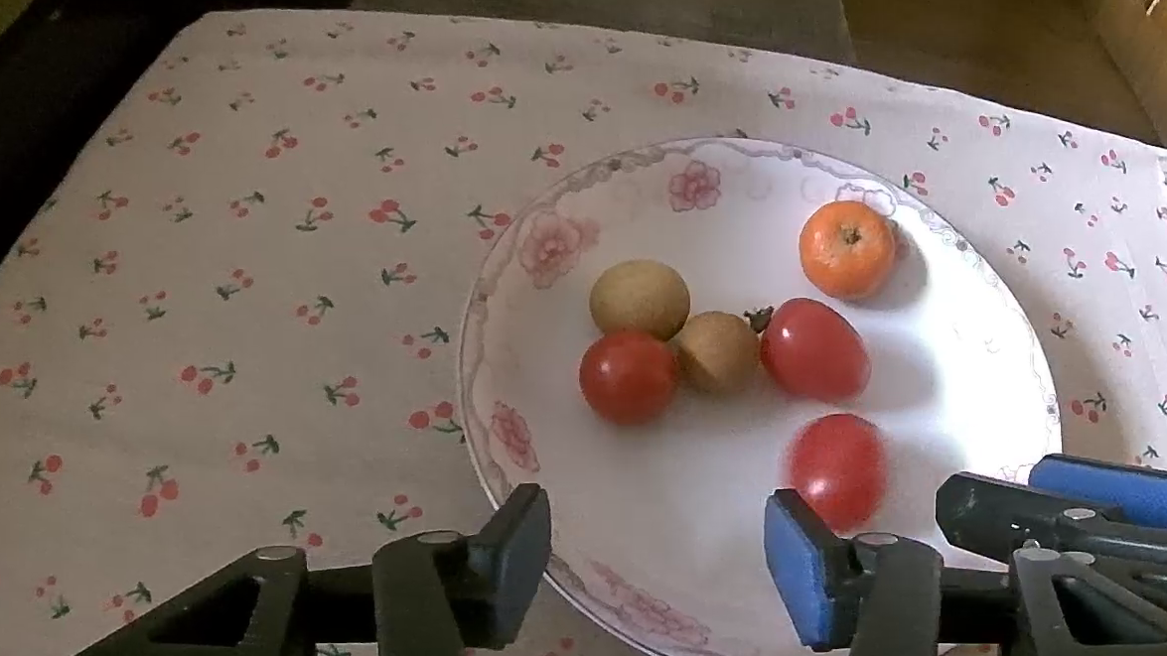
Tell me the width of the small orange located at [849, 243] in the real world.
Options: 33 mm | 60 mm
33 mm
